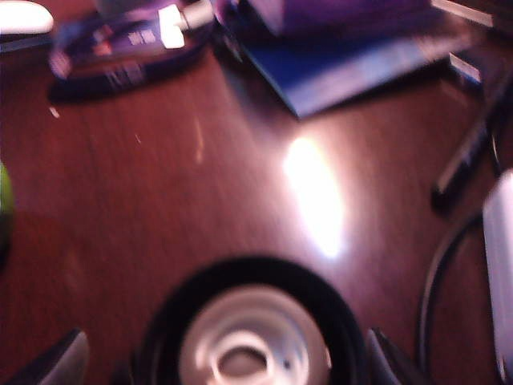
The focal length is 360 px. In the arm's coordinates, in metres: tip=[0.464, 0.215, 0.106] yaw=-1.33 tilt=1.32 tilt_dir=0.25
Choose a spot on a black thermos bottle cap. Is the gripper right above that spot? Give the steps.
Black thermos bottle cap: pixel (251, 324)
Spot straight below the gripper: (230, 345)
Gap right in the picture: about 0.006 m
Gap up in the picture: about 0.006 m
Picture right, in the arm's axes = (cos(yaw), sin(yaw)) = (cos(-1.33), sin(-1.33)) = (0.238, -0.971)
Picture up, in the arm's axes = (-sin(yaw), cos(yaw)) = (0.971, 0.238)
Move = gap right * picture right + gap up * picture up = 0.006 * (0.238, -0.971) + 0.006 * (0.971, 0.238) = (0.007, -0.004) m
Goal = tip + move = (0.464, 0.215) + (0.007, -0.004) = (0.471, 0.211) m
Distance to move = sqrt(0.007^2 + (-0.004)^2) = 0.008 m
Lined up (within 0.02 m)? 0.008 < 0.02, so yes
